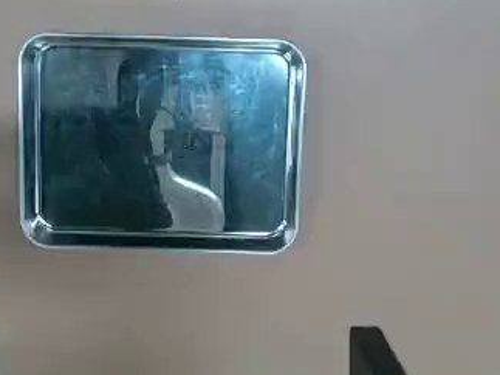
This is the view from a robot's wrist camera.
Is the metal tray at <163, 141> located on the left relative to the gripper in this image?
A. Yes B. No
A
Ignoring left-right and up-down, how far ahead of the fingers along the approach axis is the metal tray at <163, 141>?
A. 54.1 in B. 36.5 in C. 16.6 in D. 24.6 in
C
